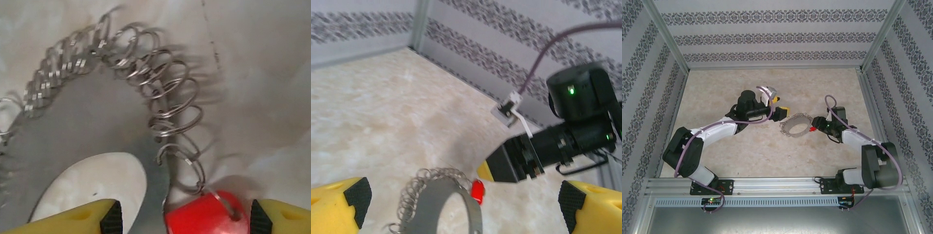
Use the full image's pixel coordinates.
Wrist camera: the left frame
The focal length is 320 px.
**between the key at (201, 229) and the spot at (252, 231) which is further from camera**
key at (201, 229)

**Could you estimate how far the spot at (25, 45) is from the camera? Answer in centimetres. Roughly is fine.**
21

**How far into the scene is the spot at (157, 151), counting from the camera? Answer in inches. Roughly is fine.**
6

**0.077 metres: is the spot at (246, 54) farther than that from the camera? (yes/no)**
yes

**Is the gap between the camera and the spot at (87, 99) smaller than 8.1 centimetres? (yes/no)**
no

